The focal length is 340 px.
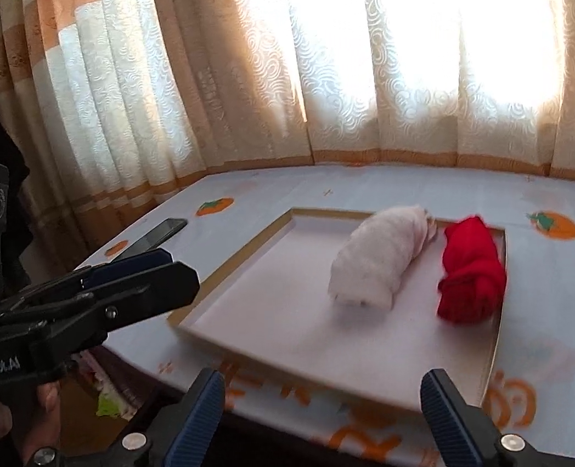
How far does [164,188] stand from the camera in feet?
2.935

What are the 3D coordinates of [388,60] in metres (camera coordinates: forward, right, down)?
(0.491, 0.157, -0.294)

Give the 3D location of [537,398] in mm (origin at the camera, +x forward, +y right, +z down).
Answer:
(169, 176, 111)

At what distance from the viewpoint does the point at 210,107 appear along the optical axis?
2.366ft

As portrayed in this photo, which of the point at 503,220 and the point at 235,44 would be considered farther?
the point at 235,44

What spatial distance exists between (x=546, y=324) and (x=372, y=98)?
459 millimetres

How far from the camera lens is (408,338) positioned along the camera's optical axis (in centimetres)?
25.2

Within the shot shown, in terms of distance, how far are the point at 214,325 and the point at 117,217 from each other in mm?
906

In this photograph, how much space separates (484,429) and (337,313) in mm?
238

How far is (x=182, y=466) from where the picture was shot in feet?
0.222

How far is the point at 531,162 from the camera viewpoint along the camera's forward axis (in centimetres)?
46.4

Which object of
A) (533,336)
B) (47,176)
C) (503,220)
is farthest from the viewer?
(47,176)

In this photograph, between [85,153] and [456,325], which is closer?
[456,325]

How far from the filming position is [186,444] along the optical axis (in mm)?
73

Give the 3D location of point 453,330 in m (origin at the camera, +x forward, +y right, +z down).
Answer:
(0.243, 0.135, 0.076)

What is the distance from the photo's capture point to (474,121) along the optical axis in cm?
47.6

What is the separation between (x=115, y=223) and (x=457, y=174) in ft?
3.495

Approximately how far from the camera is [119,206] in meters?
1.019

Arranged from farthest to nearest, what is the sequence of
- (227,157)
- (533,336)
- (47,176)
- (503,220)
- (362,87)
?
(47,176) → (227,157) → (362,87) → (503,220) → (533,336)

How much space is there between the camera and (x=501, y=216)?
1.270 ft

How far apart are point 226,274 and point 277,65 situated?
1.442ft

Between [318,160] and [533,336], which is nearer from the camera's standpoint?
[533,336]

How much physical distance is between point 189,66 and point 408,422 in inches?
30.59
